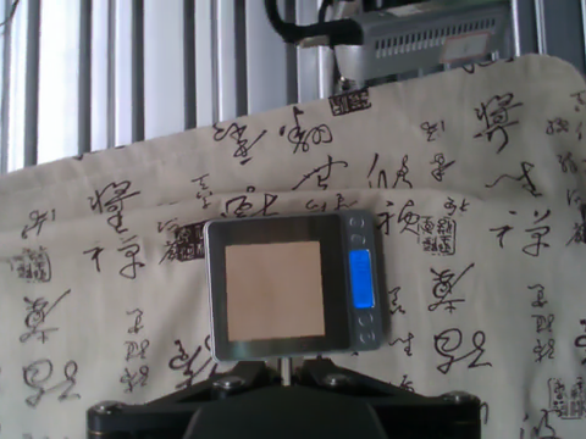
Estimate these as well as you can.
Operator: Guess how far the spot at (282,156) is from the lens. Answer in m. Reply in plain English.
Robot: The camera sees the spot at (282,156) at a depth of 0.400 m.
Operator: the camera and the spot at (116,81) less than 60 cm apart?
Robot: Yep.
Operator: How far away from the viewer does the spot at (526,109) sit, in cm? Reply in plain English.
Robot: The spot at (526,109) lies at roughly 41.6 cm from the camera.
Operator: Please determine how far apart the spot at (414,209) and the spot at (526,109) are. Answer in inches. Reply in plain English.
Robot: In the real scene, the spot at (414,209) and the spot at (526,109) are separated by 4.7 in, point to point.
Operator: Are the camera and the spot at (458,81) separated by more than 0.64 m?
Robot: Nope.
